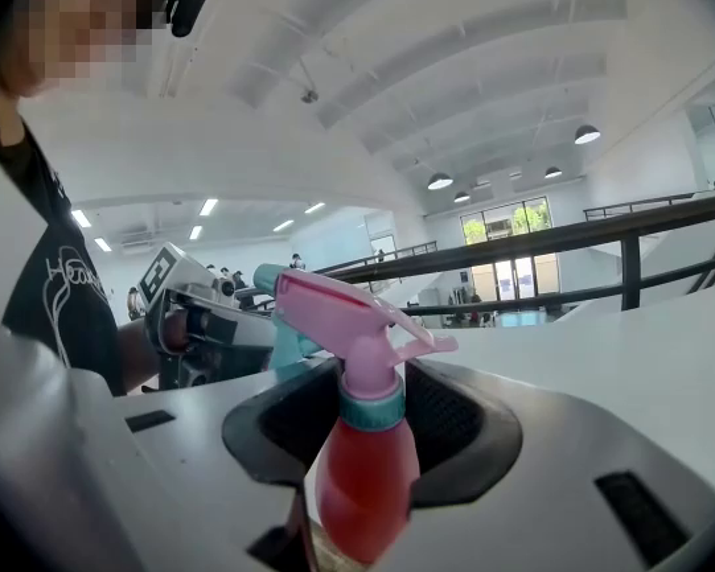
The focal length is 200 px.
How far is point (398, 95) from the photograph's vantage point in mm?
2811

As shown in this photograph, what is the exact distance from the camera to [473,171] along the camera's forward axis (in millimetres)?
5646

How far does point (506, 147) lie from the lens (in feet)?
14.016

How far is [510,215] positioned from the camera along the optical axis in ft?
19.396

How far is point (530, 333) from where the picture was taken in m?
0.486

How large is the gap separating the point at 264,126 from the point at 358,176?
8.067ft

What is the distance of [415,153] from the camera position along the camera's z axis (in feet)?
16.224

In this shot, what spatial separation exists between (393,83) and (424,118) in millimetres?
1589

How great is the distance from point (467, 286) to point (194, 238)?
10.284 m

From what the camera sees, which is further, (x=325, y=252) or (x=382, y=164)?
(x=325, y=252)

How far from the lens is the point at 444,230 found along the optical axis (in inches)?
275.95

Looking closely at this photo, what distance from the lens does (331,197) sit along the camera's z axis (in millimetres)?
3851

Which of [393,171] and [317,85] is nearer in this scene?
[317,85]

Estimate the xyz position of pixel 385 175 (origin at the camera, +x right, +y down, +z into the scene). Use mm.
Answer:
(778, -3231, 5225)

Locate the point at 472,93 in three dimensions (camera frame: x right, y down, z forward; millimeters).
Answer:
(2322, -3949, 2597)

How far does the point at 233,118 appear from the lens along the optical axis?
2082mm

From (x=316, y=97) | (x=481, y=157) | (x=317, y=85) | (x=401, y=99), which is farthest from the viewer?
(x=481, y=157)

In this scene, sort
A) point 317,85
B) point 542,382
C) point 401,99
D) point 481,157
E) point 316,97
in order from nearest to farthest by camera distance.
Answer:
point 542,382 → point 316,97 → point 317,85 → point 401,99 → point 481,157

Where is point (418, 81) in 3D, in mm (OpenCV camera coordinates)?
(1043, -3709, 2431)

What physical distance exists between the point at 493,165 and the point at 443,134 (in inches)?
107.17

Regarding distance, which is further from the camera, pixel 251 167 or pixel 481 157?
pixel 481 157

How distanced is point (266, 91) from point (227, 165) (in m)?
1.223

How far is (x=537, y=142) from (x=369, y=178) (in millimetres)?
5431
